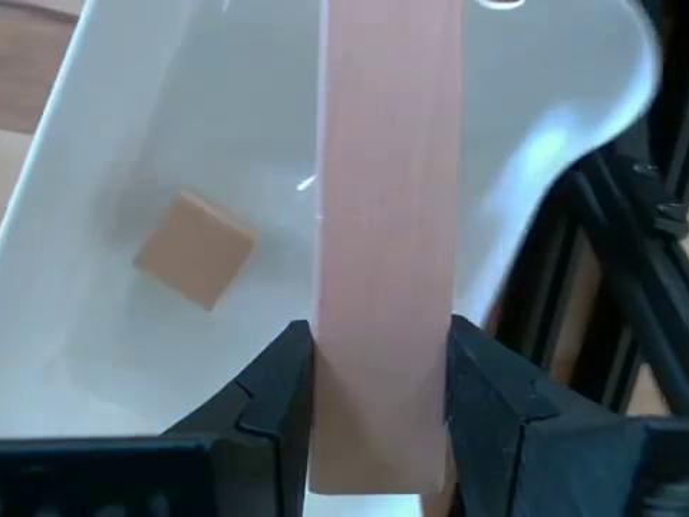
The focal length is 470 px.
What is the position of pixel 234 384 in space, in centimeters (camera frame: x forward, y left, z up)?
(7.3, 1.7, -2.0)

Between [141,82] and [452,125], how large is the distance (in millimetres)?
124

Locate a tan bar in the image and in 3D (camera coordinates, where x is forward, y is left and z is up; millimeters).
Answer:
[383, 188], at (99, -8, 15)

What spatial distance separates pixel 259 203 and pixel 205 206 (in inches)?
1.20

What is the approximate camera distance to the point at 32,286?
16.6cm

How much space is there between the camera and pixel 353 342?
10.0 centimetres

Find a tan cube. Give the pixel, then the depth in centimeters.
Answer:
(193, 250), 16.2 centimeters

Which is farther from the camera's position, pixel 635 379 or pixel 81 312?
pixel 635 379

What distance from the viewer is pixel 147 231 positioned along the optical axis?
0.178 m

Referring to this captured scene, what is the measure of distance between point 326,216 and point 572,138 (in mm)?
104

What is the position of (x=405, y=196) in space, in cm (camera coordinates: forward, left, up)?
(10.0, -1.3, 1.3)

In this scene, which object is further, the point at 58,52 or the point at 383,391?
the point at 58,52

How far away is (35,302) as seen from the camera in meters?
0.168

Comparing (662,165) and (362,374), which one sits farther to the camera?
(662,165)

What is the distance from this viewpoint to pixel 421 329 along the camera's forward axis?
10.2 cm

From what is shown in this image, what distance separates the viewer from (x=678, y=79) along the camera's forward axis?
0.218 meters

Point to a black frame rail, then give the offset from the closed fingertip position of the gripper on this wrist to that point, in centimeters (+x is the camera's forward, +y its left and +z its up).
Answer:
[663,289], offset (5.2, -10.3, 0.8)

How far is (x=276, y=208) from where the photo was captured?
0.191 metres

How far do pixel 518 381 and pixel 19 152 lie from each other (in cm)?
17.8

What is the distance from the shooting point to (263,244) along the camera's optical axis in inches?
7.57
